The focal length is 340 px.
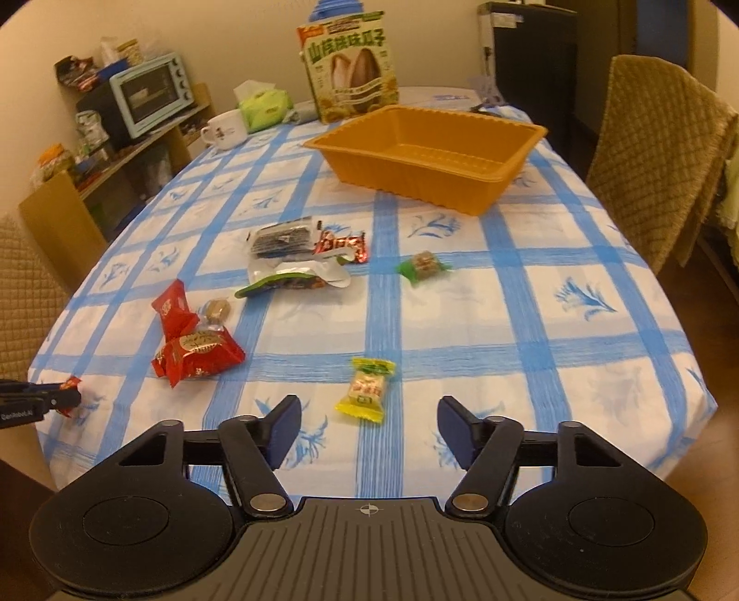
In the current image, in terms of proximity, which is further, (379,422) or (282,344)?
(282,344)

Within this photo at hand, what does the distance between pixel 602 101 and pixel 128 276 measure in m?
3.217

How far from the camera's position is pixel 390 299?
29.7 centimetres

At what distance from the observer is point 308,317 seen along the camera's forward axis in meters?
0.298

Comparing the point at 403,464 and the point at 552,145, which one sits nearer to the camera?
the point at 403,464

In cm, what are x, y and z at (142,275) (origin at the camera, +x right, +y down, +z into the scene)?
(-31.4, -6.1, 40.1)

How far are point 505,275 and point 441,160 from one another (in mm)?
264

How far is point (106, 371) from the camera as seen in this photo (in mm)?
293

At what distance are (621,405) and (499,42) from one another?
3.647 ft

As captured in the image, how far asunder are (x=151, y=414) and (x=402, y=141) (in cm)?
53.5

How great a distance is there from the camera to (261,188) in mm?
503

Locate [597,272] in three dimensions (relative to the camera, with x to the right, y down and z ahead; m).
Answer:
(0.222, -0.045, 0.282)

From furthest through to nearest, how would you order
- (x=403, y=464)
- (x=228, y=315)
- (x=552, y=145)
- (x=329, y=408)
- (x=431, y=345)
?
(x=552, y=145) → (x=228, y=315) → (x=431, y=345) → (x=329, y=408) → (x=403, y=464)

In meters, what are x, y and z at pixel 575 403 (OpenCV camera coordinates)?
(0.144, 0.059, 0.207)

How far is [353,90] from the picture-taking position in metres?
0.645

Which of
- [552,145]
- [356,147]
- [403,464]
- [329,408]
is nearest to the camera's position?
[403,464]

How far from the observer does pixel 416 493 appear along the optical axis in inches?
7.42

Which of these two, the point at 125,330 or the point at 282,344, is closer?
the point at 282,344

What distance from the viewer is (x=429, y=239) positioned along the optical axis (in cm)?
34.5

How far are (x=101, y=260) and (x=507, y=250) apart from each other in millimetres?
626

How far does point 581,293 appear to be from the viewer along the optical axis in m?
0.270

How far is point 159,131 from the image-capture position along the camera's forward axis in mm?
1028

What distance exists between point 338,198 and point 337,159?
54mm
